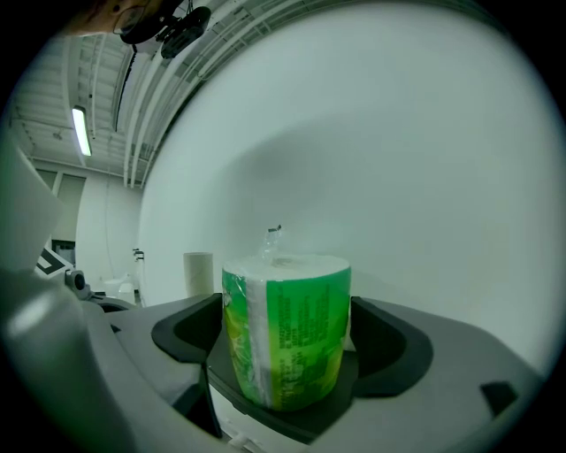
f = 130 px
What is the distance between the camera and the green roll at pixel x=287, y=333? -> 4.3 cm
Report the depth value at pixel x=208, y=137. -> 30.7 cm
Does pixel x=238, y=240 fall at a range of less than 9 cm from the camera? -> no
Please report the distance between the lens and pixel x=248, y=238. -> 18.6 cm
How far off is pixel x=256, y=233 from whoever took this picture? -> 17.8 cm
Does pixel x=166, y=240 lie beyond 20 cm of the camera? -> yes
